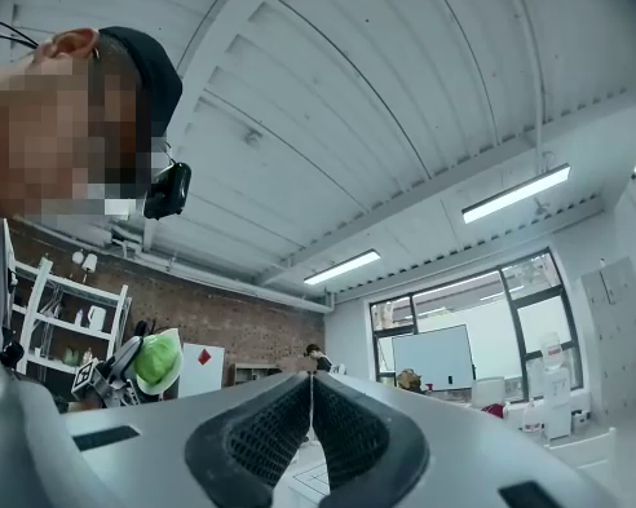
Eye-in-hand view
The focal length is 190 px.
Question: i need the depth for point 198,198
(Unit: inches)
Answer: 72.5 in

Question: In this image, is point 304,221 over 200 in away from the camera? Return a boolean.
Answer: false

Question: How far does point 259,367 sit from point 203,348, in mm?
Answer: 1190 mm

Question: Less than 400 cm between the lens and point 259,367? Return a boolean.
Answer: true

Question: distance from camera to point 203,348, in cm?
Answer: 193.7 cm

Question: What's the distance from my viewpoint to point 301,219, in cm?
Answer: 221.7 cm

